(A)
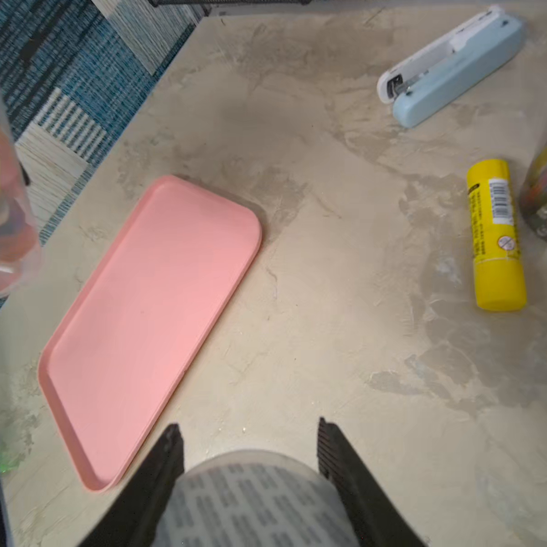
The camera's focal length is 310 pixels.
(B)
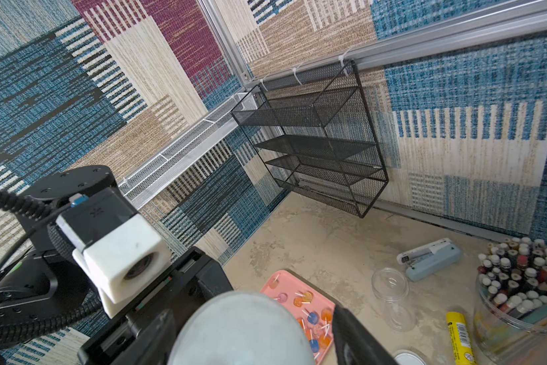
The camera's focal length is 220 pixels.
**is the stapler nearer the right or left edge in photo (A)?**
right

